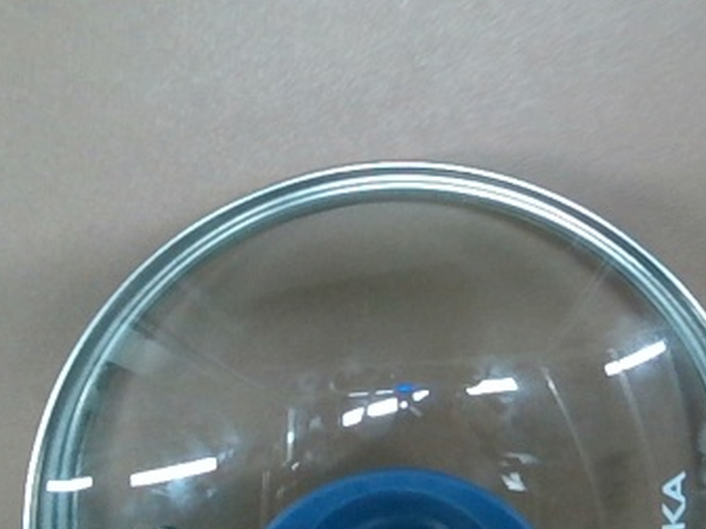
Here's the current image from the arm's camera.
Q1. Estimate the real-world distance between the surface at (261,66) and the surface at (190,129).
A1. 2.3 cm

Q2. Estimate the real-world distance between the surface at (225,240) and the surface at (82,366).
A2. 4.3 cm

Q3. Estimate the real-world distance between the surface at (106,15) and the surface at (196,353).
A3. 8.1 cm

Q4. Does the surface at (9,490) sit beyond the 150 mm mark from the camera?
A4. Yes

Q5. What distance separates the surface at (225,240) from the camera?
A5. 19.2 cm

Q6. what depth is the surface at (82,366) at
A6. 19.1 cm

